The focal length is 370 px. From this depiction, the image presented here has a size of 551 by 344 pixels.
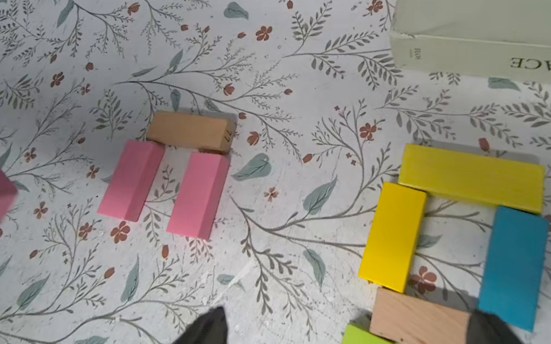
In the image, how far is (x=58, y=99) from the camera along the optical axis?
0.431 m

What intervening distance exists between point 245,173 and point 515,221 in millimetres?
201

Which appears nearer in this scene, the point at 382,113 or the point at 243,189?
the point at 382,113

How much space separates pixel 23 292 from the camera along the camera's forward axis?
14.39 inches

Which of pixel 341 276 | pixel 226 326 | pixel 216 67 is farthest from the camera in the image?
pixel 216 67

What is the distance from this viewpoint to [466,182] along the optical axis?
223mm

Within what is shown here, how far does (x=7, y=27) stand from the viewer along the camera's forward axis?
0.511m

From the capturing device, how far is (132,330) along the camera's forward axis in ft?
1.026

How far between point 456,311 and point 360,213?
3.35 inches

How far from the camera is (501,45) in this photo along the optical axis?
0.214m

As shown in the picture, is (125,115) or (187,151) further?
(125,115)

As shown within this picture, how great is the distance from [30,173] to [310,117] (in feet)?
0.922

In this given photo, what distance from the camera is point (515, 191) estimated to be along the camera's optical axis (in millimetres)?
209

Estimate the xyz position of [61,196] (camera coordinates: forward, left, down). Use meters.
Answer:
(0.385, 0.186, 0.016)

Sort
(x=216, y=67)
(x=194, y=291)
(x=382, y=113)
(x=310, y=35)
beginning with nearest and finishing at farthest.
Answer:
(x=382, y=113) < (x=194, y=291) < (x=310, y=35) < (x=216, y=67)

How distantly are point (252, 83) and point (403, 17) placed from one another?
0.147m

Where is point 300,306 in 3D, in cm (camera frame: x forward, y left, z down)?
(26.3, -1.9, 8.3)

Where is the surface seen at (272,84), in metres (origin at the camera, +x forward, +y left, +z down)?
(0.328, 0.001, -0.074)

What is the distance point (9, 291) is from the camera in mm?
372

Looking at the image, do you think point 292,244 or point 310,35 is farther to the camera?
point 310,35

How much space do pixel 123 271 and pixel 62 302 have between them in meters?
0.055

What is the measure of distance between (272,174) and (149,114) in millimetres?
145

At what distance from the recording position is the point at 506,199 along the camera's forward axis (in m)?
0.210
